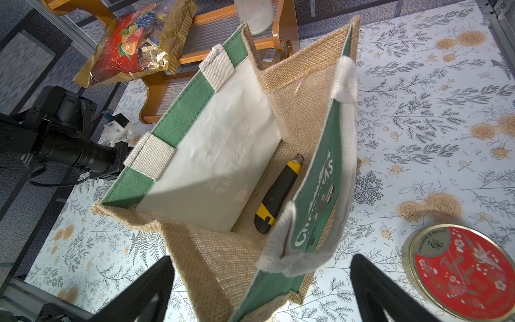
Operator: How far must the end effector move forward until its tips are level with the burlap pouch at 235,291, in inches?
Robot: 0.6in
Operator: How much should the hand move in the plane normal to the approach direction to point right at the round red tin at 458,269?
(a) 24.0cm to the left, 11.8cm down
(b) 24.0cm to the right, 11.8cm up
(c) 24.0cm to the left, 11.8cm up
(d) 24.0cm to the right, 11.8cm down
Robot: (d) 24.0cm to the right, 11.8cm down
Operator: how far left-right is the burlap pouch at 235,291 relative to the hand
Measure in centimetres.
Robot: 1.9cm to the left
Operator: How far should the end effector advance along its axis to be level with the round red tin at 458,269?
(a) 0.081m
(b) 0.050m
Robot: (a) 0.081m
